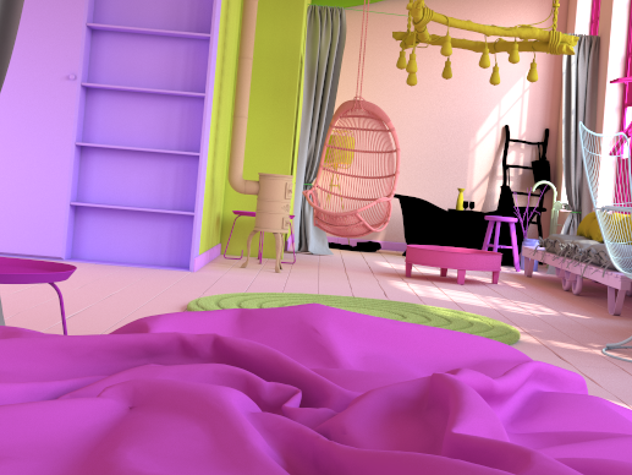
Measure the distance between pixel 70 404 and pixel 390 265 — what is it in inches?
383

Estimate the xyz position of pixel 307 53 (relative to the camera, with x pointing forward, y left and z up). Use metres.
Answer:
(12.07, 0.10, 2.06)

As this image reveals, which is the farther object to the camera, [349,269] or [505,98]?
[505,98]

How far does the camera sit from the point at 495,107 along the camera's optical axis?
13.9m

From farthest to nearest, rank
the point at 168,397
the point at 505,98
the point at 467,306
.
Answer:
the point at 505,98 → the point at 467,306 → the point at 168,397

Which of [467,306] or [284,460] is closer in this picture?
[284,460]

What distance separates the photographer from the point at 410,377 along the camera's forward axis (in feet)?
7.09

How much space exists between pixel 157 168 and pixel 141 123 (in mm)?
387

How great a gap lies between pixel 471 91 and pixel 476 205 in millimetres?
1480

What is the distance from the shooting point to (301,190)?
11957mm

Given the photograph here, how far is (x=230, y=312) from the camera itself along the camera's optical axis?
2.43 m

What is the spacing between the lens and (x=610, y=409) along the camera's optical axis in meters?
2.14

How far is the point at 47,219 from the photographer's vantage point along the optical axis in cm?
857

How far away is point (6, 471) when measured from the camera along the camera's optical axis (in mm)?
1448

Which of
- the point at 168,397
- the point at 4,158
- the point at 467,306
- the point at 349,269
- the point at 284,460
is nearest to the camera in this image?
the point at 284,460

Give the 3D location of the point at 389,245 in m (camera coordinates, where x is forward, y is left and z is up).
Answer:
(14.03, -0.95, -0.10)

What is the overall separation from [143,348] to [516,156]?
12.3 meters

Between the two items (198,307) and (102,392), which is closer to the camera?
(102,392)

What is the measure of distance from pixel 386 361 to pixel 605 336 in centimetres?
455

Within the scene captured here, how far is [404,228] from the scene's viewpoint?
13.1 metres

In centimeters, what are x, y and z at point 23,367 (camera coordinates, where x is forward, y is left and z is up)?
(201, 53, -23)

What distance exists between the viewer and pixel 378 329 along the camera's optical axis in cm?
246

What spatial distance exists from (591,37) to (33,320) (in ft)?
28.1
